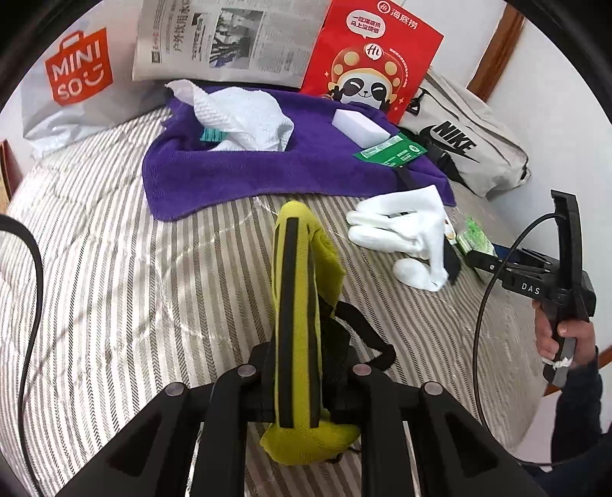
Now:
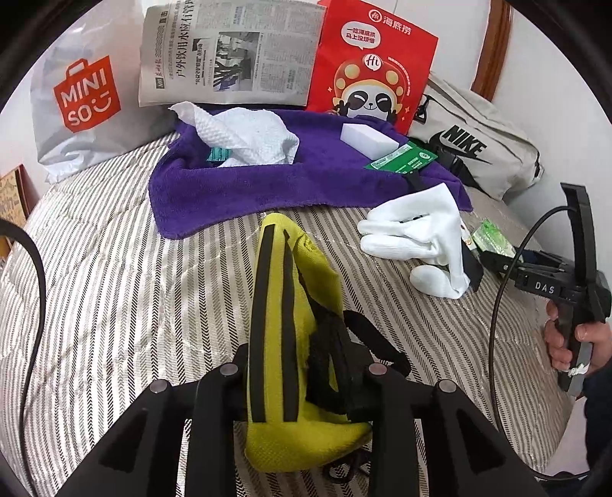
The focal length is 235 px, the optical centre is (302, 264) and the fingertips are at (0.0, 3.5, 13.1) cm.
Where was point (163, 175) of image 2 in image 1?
[158, 155]
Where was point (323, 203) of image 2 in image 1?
[316, 192]
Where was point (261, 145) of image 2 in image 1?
[256, 127]
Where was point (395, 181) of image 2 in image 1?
[385, 173]
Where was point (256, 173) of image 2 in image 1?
[252, 158]
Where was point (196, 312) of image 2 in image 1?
[192, 297]
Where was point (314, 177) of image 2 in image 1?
[308, 166]
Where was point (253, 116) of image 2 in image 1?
[249, 97]
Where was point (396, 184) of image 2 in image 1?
[385, 176]
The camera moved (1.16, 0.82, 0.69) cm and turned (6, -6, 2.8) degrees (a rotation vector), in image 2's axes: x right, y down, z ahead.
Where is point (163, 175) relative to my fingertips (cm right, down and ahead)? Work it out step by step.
Same point in image 1: (158, 155)
Lens distortion: too large to triangulate
Depth by eye: about 15.0 cm
Right of the camera: about -10.8 cm
Down from the camera: about -7.0 cm
From the fingertips = (right, down, depth) - fingertips = (-10.8, -7.0, 15.0) - (0.0, 3.5, 13.1) = (-10.8, -10.5, 1.9) cm
Between the fingers? no
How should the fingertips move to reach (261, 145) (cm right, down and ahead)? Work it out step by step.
Same point in image 1: (256, 127)
Lens distortion: too large to triangulate
Depth by eye: about 20.9 cm
Right of the camera: about -4.0 cm
Down from the camera: about -11.9 cm
From the fingertips = (right, down, depth) - fingertips = (-4.0, -11.9, 20.9) - (0.0, 3.5, 13.1) = (-4.0, -15.4, 7.8) cm
Between the fingers? no
